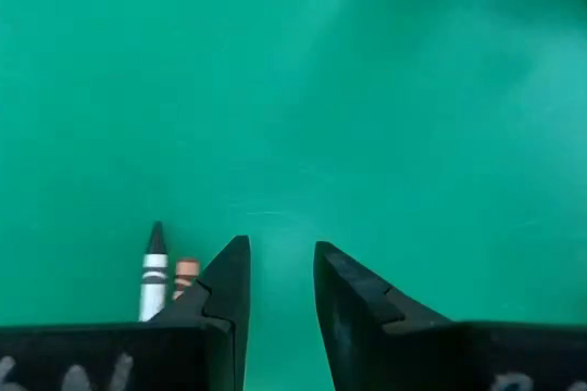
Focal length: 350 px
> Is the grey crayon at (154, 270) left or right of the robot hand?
left
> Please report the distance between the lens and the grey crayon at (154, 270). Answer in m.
0.136 m
